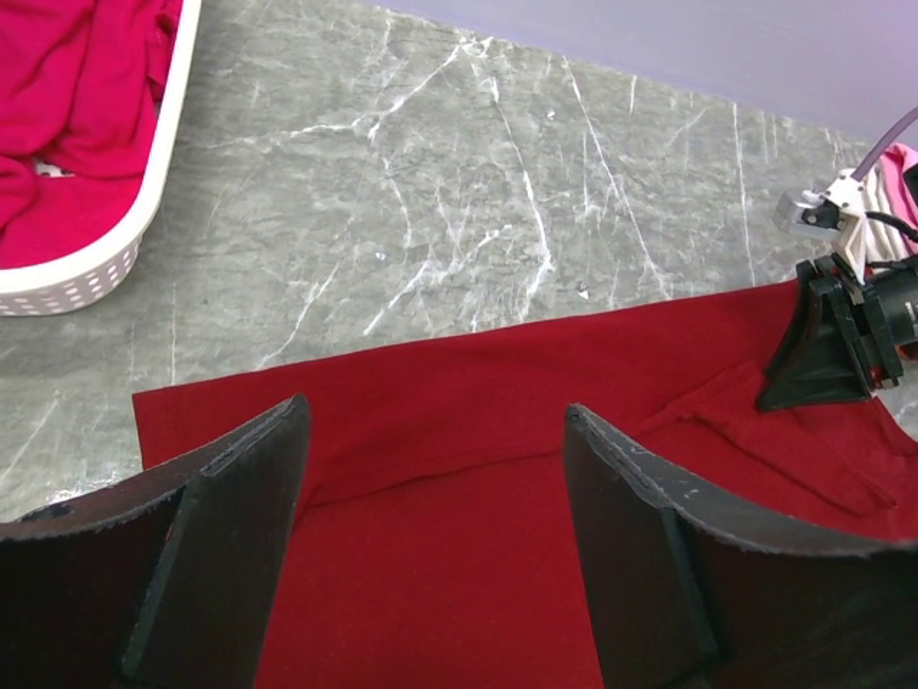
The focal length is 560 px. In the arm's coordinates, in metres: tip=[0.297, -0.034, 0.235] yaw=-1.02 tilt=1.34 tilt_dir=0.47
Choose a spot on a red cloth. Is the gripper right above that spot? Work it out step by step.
Red cloth: pixel (432, 570)
Going straight down, the gripper lands at: (320, 525)
Error right in the picture ≈ 0.072 m
Error up in the picture ≈ -0.023 m
Picture right, in the arm's axes = (cos(yaw), sin(yaw)) = (cos(-1.02), sin(-1.02)) = (0.523, -0.852)
Picture up, in the arm's axes = (-sin(yaw), cos(yaw)) = (0.852, 0.523)
Move = error right × picture right + error up × picture up = 0.072 × (0.523, -0.852) + (-0.023) × (0.852, 0.523) = (0.018, -0.073) m
Goal = tip + move = (0.297, -0.034) + (0.018, -0.073) = (0.315, -0.107) m
Distance to move = √(0.018² + (-0.073)²) = 0.075 m
Lined up (within 0.02 m)? 0.075 ≥ 0.02, so no
